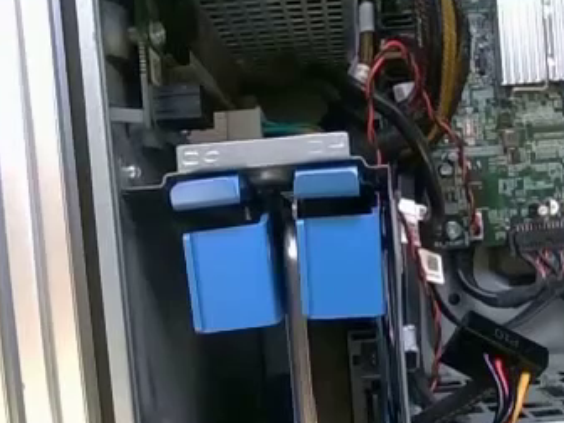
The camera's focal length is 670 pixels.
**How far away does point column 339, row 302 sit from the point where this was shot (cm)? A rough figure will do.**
17 cm

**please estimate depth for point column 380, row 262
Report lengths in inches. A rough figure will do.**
7 in

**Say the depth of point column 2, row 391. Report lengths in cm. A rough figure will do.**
34 cm

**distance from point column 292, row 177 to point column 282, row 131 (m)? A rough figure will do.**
0.06 m

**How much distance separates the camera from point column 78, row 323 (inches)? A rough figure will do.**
13 in

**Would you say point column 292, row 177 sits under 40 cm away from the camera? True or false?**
true

